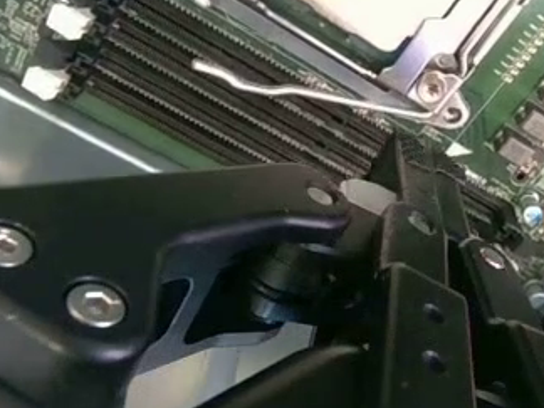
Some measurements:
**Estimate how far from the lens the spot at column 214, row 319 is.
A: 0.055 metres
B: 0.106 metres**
B

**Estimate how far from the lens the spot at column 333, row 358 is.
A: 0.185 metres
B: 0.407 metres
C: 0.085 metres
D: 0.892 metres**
C

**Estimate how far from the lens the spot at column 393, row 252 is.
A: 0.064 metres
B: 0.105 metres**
B

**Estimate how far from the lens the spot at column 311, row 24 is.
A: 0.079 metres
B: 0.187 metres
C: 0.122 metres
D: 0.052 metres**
B

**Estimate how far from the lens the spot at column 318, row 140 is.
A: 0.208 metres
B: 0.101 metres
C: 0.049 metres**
A

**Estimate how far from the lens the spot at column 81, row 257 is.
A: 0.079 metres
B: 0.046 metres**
A

